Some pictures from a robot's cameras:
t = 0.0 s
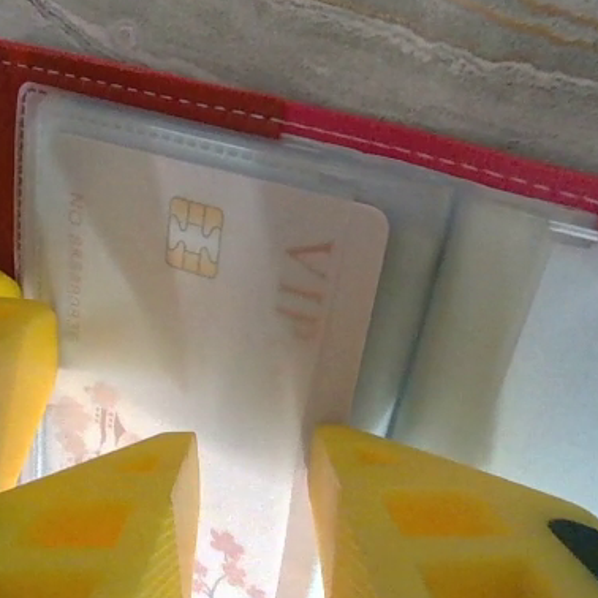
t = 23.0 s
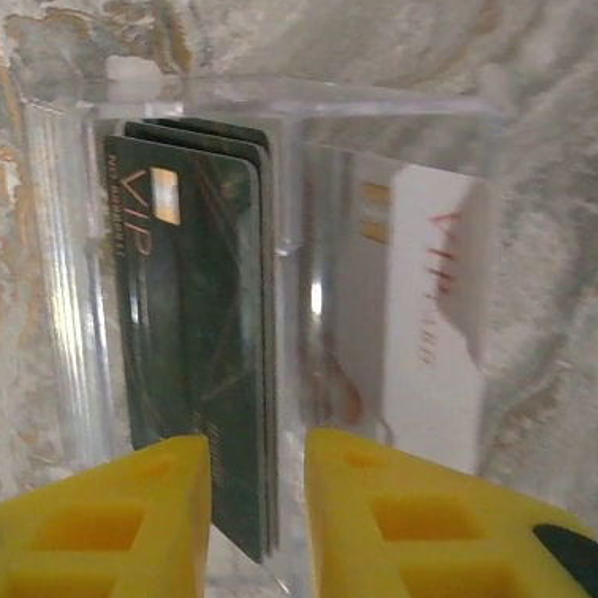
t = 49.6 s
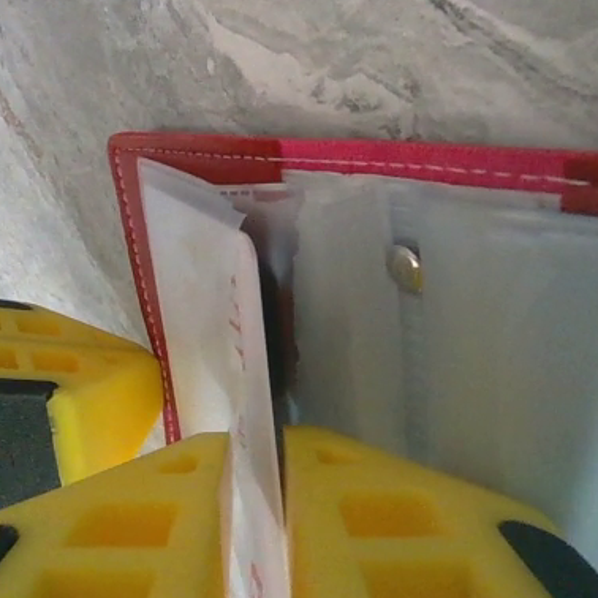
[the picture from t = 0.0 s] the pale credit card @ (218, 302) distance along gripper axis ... 11 mm.
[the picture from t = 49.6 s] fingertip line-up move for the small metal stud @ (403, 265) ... Right 19 mm / up 33 mm.
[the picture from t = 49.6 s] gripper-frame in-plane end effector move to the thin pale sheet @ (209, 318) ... Left 8 mm / up 10 mm.
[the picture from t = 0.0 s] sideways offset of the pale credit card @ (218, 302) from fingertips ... Left 6 mm.
